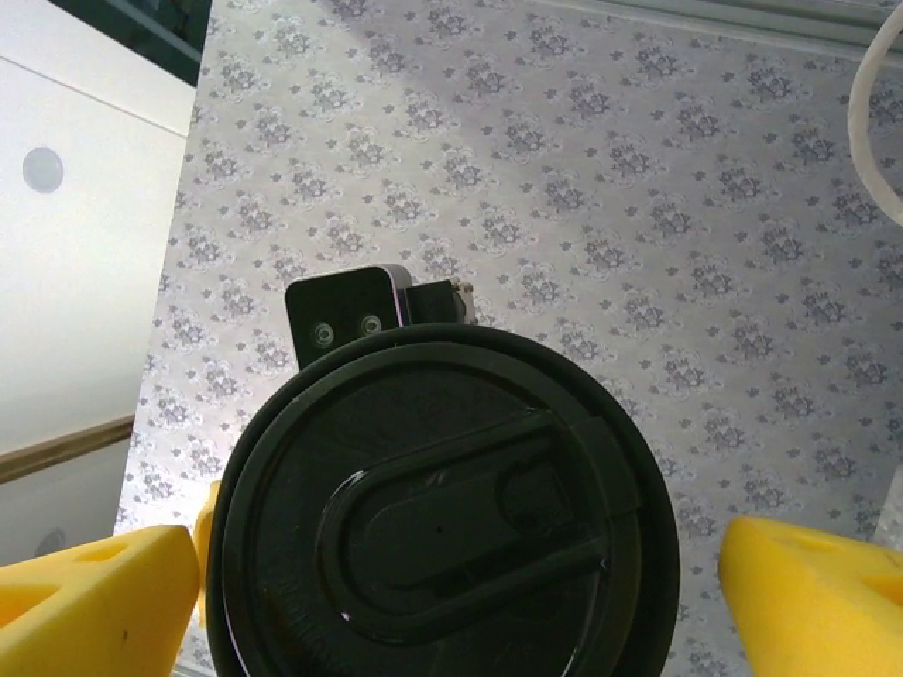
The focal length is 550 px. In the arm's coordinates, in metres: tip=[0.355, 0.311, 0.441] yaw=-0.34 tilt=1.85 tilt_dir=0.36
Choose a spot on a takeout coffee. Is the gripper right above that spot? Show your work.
Takeout coffee: pixel (436, 522)
Spot straight below the gripper: (459, 547)
Error right in the image ~ 0.002 m
Error up in the image ~ -0.005 m (as if seen from straight overhead; perspective puts the point's pixel above the landing spot)
Image right, in the arm's axes = (cos(yaw), sin(yaw)) = (cos(-0.34), sin(-0.34)) = (0.943, -0.333)
Image up, in the arm's axes = (-sin(yaw), cos(yaw)) = (0.333, 0.943)
Move = error right * image right + error up * image up = 0.002 * (0.943, -0.333) + (-0.005) * (0.333, 0.943) = (0.000, -0.005) m
Goal = tip + move = (0.355, 0.311) + (0.000, -0.005) = (0.355, 0.306) m
Length of the move = sqrt(0.000**2 + (-0.005)**2) = 0.005 m
Lined up (within 0.02 m)? 0.005 < 0.02, so yes
